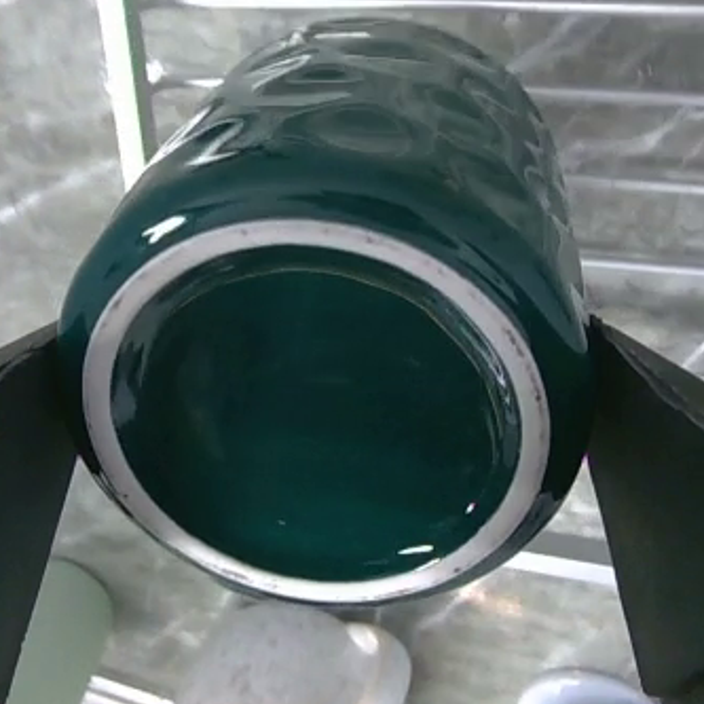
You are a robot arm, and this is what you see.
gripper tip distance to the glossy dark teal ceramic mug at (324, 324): 3.3 cm.
